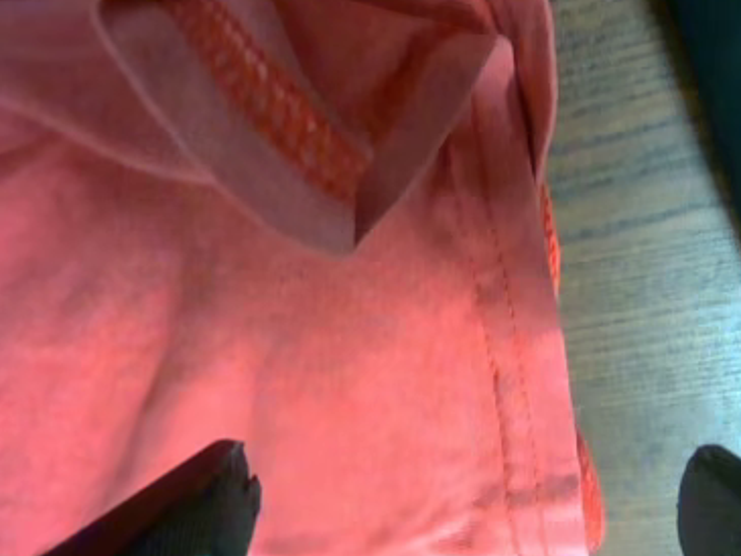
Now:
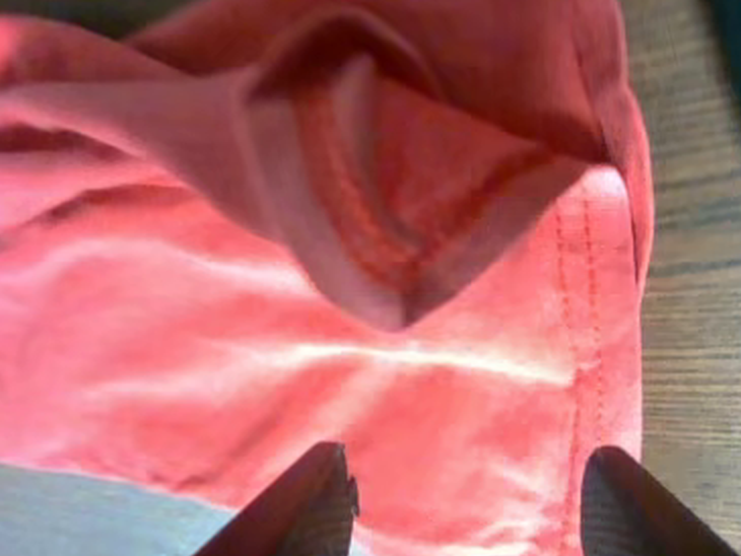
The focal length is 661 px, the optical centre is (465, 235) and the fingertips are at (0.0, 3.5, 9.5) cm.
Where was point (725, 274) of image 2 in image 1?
[663, 227]
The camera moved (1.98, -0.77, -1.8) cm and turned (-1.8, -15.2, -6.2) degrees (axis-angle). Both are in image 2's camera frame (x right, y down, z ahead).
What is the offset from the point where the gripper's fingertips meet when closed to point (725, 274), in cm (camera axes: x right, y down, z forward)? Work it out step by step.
Same point in image 1: (663, 227)
Lens distortion: small
Corrected for the turn = (663, 227) rotated by (1.8, 15.2, 6.2) degrees = (877, 238)
Parallax in x = 877 − 725 = 152 px
Pixels from centre = 877 − 465 = 412 px
Depth = (focal length × move right − pixels from centre × move ahead) ÷ parallax = (661 × 1.98 − 412 × (-1.8)) ÷ 152 = (1308.78 − (-741.6)) ÷ 152 = 2050.38 ÷ 152 = 13.5 cm
Right of the camera = (x − centre x) × depth ÷ focal length = (725 − 465) × 13.5 ÷ 661 = 5.3 cm
Down from the camera = (y − centre y) × depth ÷ focal length = (274 − 235) × 13.5 ÷ 661 = 0.8 cm
Offset = (right, down, depth) − fingertips = (5.3, 0.8, 13.5) − (0.0, 3.5, 9.5) = (5.3, -2.7, 4.0) cm
Is that point where the fingertips would close? no
